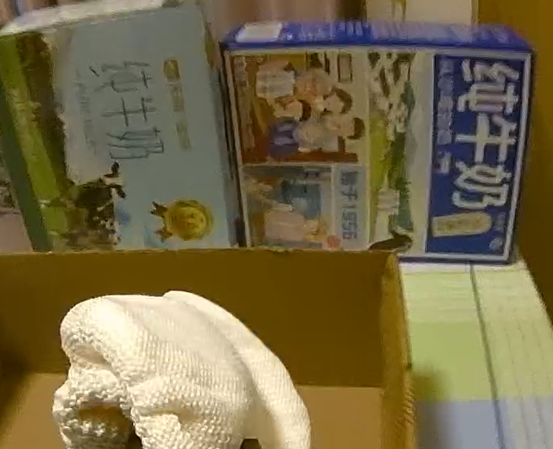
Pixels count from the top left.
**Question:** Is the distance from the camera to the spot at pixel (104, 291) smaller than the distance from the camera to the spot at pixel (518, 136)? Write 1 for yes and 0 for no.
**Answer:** 1

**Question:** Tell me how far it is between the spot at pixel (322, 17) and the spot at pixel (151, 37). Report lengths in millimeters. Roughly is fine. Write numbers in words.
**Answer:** Nine hundred eighty-two millimetres

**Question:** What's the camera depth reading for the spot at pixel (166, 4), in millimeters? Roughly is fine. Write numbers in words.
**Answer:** Four hundred sixty-nine millimetres

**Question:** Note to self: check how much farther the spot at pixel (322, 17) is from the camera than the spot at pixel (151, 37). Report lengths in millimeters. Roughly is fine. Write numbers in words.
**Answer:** Eight hundred ninety-eight millimetres

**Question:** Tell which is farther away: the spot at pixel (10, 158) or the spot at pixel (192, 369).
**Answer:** The spot at pixel (10, 158)

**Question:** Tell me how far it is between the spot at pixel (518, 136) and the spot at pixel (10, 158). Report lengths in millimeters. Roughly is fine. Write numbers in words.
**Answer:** Four hundred sixty-one millimetres

